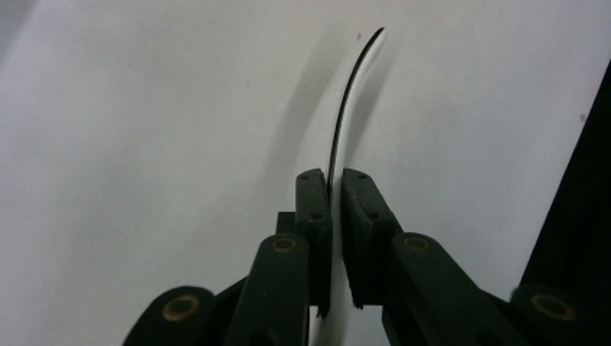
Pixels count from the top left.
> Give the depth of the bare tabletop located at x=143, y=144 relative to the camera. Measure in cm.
13.3 cm
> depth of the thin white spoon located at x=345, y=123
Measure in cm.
13.3 cm
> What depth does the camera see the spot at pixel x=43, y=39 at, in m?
0.134 m
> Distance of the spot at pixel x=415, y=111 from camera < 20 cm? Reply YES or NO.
YES
